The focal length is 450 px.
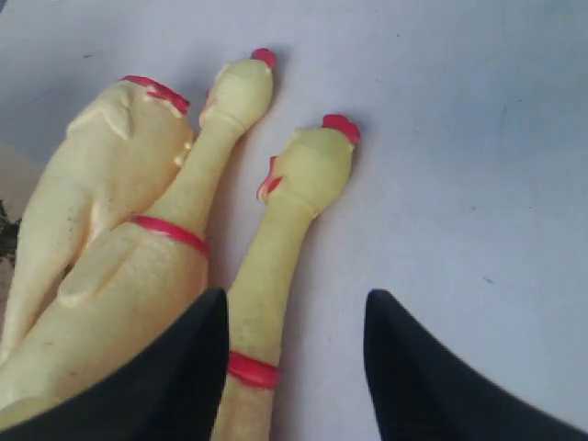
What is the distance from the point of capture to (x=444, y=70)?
0.965 ft

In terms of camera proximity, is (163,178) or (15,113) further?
(15,113)

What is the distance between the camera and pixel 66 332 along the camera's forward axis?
0.22m

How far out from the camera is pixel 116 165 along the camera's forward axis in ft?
0.88

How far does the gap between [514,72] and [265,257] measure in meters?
0.19

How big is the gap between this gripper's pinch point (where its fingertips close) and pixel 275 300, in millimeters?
113

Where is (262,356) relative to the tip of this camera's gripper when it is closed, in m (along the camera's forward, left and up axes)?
(0.096, 0.016, -0.042)

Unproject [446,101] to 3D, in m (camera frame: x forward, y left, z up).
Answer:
(0.285, -0.096, 0.062)

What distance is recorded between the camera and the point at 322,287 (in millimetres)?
267

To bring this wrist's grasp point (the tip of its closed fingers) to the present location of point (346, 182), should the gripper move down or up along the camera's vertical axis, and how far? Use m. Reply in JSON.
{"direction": "up", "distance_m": 0.043}

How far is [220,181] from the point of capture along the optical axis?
32.6cm

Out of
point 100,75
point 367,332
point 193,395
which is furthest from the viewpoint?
point 100,75

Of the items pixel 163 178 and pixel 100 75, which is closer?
pixel 163 178

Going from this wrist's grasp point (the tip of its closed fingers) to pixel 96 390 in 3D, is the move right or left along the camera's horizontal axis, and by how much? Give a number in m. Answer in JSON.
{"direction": "left", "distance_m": 0.033}

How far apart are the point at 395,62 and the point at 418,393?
0.896 feet

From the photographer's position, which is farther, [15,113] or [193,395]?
[15,113]

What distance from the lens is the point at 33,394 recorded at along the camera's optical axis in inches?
8.02

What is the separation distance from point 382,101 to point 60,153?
0.20 m

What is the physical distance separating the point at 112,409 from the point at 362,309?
20.0 cm

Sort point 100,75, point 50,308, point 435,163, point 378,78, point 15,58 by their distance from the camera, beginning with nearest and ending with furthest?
point 50,308 < point 435,163 < point 378,78 < point 100,75 < point 15,58

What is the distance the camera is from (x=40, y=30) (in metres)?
0.50

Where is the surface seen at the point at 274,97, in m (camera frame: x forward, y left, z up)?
(0.339, 0.014, 0.077)

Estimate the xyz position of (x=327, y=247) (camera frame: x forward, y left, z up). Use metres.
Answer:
(0.275, -0.021, -0.029)

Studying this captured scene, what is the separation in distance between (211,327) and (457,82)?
0.25 m

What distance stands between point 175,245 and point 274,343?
3.06 inches

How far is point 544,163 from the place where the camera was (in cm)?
24.8

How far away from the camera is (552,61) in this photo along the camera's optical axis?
27.0cm
